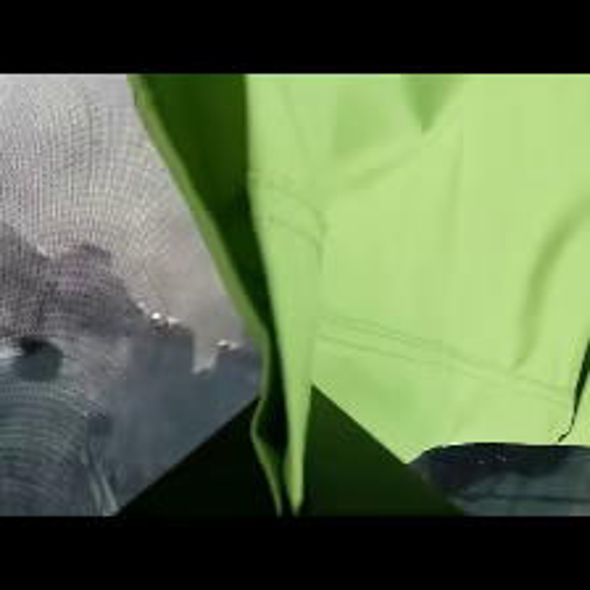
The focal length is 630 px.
> Tell me the distance from the viewpoint to the spot at column 204, row 301. (Unit: m) Tell me briefly.
Depth: 0.238 m.
> Tell me the distance from the viewpoint to the spot at column 69, row 385. (Unit: m) Tell me briefly.
Depth: 0.222 m.
> Tell me the distance from the viewpoint to the spot at column 138, row 159. (Unit: m) Tell me briefly.
Depth: 0.217 m.
> Tell me the distance from the viewpoint to the spot at column 151, row 417. (Unit: m) Tell me briefly.
Depth: 0.238 m.
